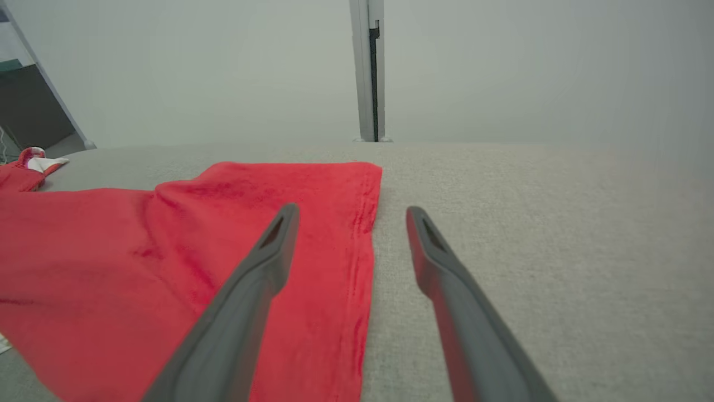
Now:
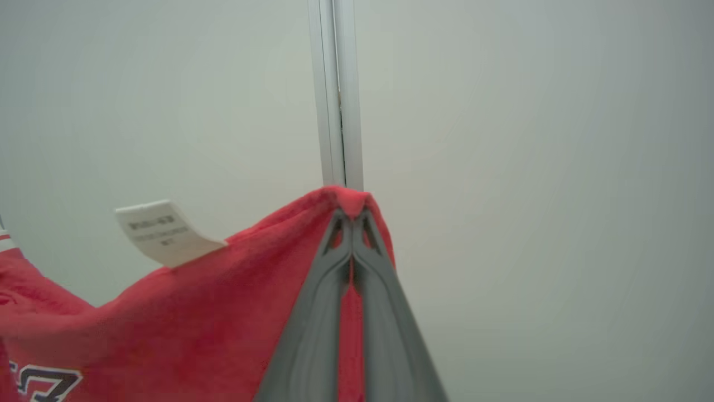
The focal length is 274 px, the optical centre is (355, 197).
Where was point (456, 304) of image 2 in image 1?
[470, 45]
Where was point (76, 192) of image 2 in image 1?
out of view
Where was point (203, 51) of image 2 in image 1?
out of view
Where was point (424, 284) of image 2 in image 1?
[444, 27]
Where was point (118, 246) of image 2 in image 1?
[155, 34]
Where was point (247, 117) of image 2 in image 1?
out of view
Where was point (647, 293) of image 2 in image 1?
[638, 19]
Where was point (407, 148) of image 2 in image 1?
out of view
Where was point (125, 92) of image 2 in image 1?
out of view
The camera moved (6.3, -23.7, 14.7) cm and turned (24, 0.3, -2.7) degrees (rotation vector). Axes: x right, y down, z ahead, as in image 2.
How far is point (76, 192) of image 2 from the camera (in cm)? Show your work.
Same point in image 1: out of view, so can't triangulate
Depth by eye ≈ 60.9 cm
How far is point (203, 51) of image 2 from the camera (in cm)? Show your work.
Same point in image 1: out of view, so can't triangulate
Depth by eye ≈ 48.1 cm
